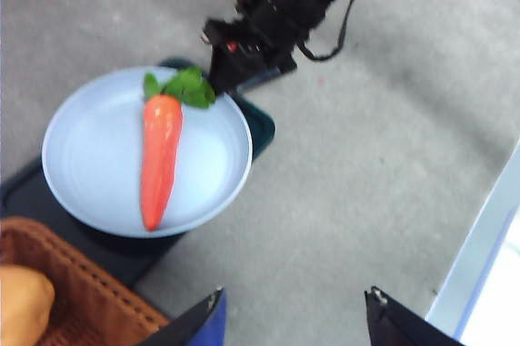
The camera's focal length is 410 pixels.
1. During a right-to-left gripper sweep in the camera's view, is the potato reached before or after the gripper's present spot?
A) before B) after
B
2. Relative to the potato, which way, right or left in the camera view, is the gripper's sideways misalignment?
A) left B) right
B
